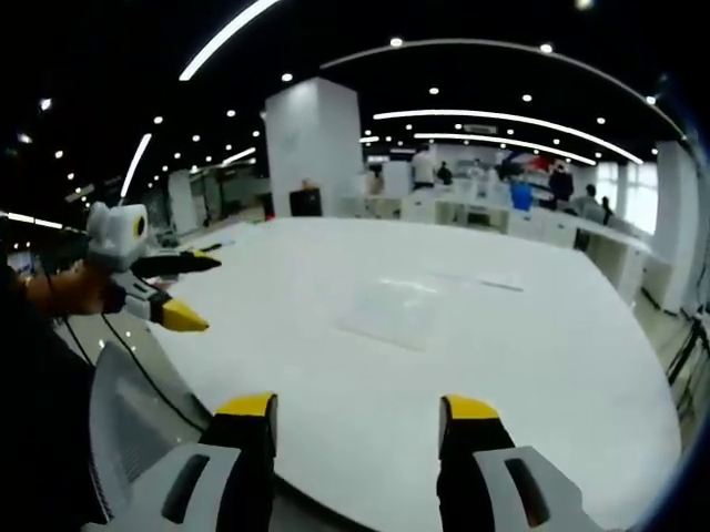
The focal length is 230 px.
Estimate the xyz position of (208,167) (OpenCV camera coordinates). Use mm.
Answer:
(-3445, -2701, 4205)

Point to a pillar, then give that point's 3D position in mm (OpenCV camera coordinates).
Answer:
(314, 139), at (-495, -1736, 2411)

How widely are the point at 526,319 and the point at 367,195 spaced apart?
2593mm

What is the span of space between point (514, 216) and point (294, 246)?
2.203 meters

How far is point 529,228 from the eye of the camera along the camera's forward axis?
1.879 meters

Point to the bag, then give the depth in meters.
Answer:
(391, 308), 0.480 meters

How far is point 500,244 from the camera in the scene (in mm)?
843

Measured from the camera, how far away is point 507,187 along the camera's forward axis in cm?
202.0

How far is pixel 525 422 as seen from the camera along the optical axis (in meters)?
0.204

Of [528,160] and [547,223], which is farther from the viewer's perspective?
[528,160]

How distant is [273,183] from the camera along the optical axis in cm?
297.3

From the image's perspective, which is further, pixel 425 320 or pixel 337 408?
pixel 425 320

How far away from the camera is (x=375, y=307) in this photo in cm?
48.7

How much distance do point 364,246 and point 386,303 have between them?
16.13 inches

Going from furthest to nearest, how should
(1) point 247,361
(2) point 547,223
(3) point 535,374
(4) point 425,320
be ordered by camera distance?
(2) point 547,223 > (4) point 425,320 > (1) point 247,361 > (3) point 535,374

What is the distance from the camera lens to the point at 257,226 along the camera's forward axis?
56.21 inches

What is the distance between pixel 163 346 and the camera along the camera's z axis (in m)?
0.373

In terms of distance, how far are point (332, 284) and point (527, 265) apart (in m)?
0.646

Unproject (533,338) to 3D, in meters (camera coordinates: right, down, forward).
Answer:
(0.333, 0.104, 0.342)
